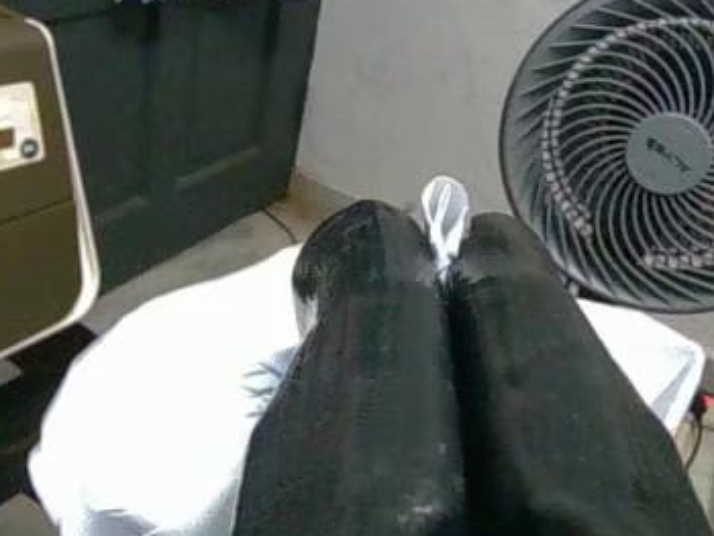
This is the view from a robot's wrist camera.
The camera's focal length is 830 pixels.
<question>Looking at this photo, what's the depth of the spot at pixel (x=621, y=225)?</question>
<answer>0.649 metres</answer>
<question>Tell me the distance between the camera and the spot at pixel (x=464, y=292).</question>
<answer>0.082 metres</answer>
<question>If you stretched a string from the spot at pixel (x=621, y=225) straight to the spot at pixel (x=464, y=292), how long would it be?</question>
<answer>0.602 metres</answer>
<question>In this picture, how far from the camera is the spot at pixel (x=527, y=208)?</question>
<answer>0.659 metres</answer>
